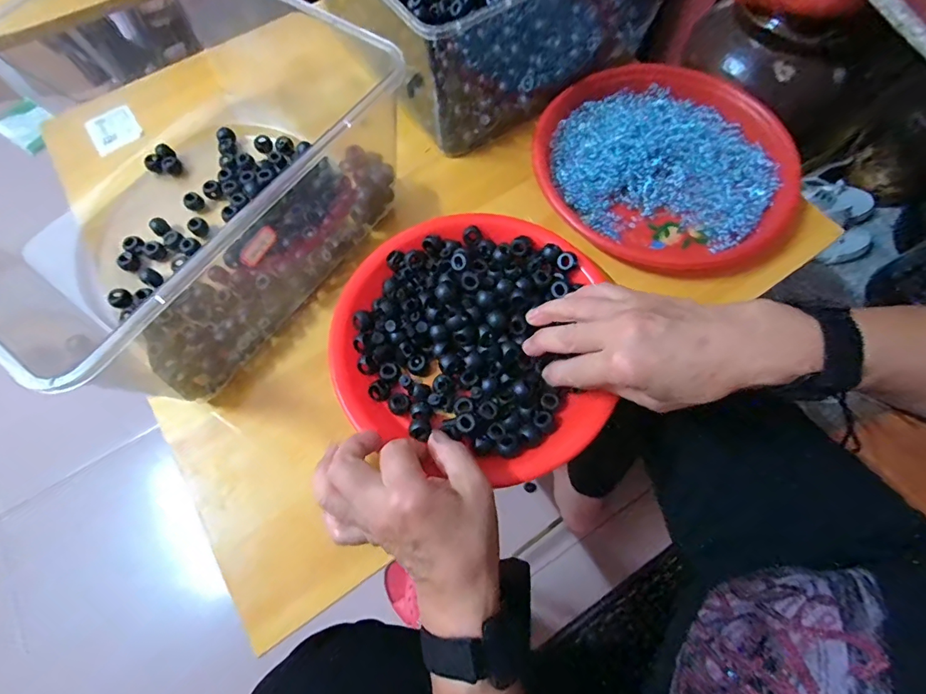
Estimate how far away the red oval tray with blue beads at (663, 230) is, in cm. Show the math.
Edge pixels: (533, 170), (802, 170)
Actual size: about 25.8 cm
Size in pixels = 802 - 533 = 269 px
Focal length: about 450 px
Distance from the camera = focal length * actual size / size in pixels = 450 * 25.8 / 269 = 43.2 cm
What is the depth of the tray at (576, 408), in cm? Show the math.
Edge pixels: (336, 397), (615, 397)
Actual size: about 22.7 cm
Size in pixels = 615 - 336 = 279 px
Distance from the camera = focal length * actual size / size in pixels = 450 * 22.7 / 279 = 36.6 cm
